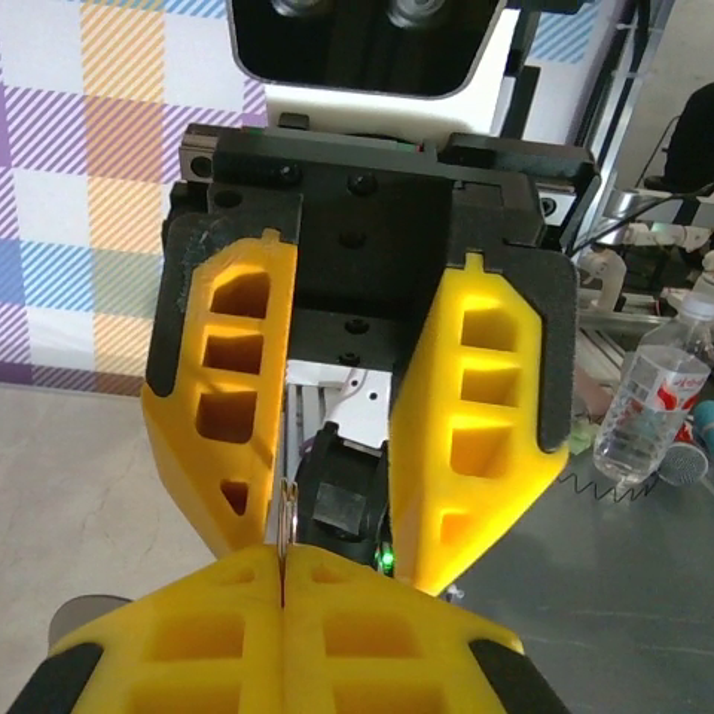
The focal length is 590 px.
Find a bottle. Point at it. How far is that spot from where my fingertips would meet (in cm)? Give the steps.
Where the fingertips would meet: pixel (282, 580), depth: about 9.3 cm
Bottle: pixel (667, 372), depth: about 61.0 cm
Forward = object depth - fingertip depth = 61.0 - 9.3 = 51.7 cm
Right of the fingertips: about 41.0 cm
Down from the fingertips: about -2.1 cm
Total distance = sqrt(forward^2 + right^2 + down^2) = sqrt(51.7^2 + 41.0^2 + (-2.1)^2) = 66.0 cm
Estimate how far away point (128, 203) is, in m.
0.70
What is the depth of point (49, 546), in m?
0.52
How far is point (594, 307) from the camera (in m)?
1.16
